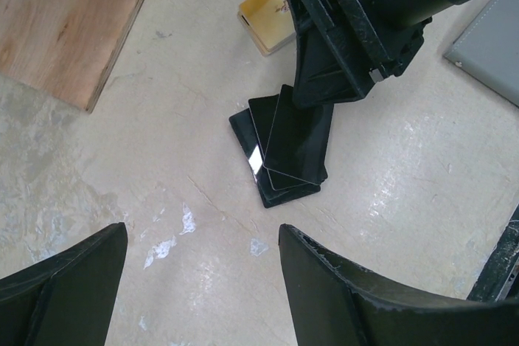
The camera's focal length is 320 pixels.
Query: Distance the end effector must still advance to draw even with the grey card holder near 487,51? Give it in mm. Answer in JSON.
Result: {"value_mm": 185}
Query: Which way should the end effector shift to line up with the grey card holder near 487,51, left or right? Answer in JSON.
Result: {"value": "right"}
